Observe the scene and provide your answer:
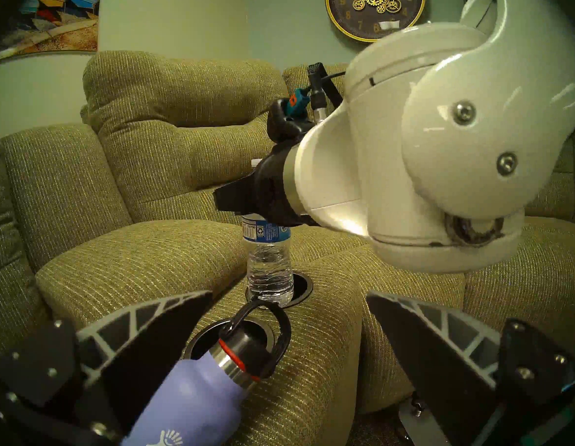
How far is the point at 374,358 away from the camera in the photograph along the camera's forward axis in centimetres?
46.8

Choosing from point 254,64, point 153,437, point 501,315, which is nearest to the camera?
point 153,437

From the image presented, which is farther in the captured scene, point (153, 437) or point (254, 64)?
point (254, 64)

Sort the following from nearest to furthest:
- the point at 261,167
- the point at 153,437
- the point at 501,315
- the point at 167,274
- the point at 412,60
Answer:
the point at 412,60 < the point at 153,437 < the point at 261,167 < the point at 167,274 < the point at 501,315

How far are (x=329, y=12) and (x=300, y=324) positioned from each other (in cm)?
172.1

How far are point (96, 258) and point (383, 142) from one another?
42.3cm

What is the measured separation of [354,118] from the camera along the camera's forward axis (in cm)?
11.1

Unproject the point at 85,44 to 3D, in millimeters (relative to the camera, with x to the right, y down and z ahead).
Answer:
(-783, -696, 697)

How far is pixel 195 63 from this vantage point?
0.72 meters

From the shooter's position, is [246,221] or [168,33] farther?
[168,33]

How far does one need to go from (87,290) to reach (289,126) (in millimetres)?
308

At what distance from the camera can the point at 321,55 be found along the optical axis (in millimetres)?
1439

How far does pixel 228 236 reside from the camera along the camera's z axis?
0.42 meters

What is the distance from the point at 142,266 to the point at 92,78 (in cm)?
62.7

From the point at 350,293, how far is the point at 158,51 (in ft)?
4.41

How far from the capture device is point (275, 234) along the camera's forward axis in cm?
26.9

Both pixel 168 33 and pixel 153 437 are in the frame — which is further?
pixel 168 33

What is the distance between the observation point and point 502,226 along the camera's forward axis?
79 mm

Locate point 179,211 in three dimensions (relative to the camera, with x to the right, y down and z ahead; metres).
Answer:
(-0.303, -0.033, 0.656)

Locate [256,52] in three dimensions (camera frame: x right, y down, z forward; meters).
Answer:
(-0.221, -1.222, 1.599)

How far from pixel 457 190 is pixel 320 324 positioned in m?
0.27

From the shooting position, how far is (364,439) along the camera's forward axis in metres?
0.53

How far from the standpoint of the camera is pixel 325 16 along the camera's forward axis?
1342mm
